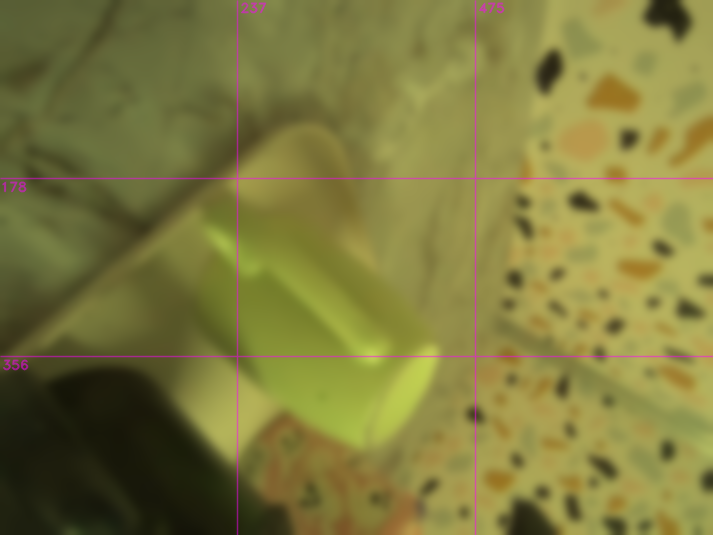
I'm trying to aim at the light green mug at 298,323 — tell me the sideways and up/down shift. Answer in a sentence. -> Jog 4.3 cm to the left and 0.5 cm up.
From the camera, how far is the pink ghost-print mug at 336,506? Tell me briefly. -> About 26.2 cm.
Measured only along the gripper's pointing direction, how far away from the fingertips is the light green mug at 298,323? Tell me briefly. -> 8.6 cm from the fingertips.
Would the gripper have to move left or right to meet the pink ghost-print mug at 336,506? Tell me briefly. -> Easy: left.
